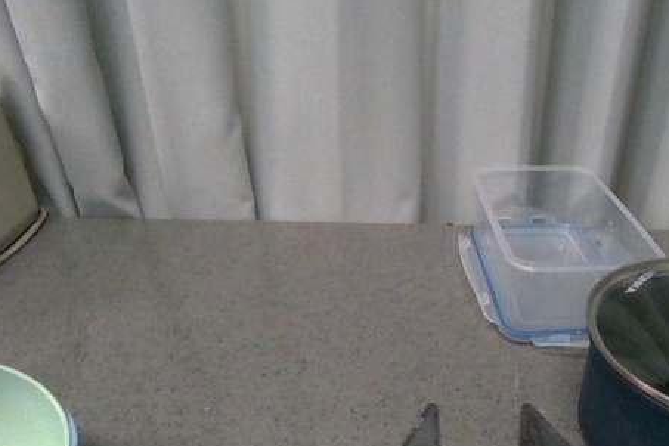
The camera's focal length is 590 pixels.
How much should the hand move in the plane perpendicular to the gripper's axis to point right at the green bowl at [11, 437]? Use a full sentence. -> Move 26.6 centimetres to the left and 19.8 centimetres down to align with the green bowl.
